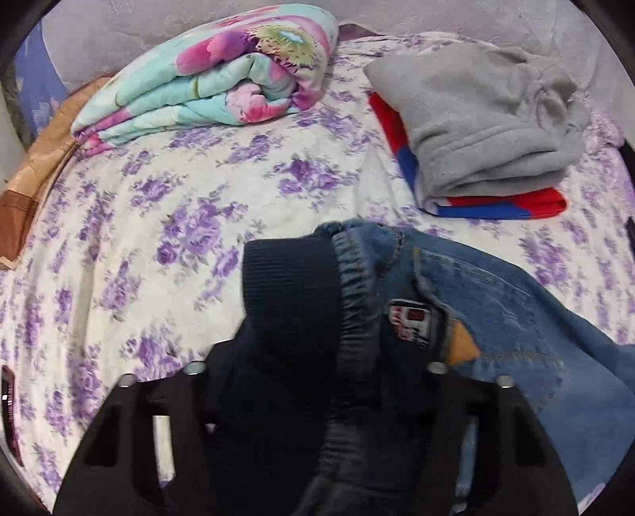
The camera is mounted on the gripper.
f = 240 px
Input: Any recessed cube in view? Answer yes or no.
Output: no
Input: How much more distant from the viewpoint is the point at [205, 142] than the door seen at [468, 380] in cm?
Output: no door visible
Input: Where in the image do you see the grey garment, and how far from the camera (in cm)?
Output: [484, 119], 12.0 cm
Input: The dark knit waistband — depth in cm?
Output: 8.0 cm
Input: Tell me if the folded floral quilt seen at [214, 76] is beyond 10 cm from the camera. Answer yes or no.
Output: yes
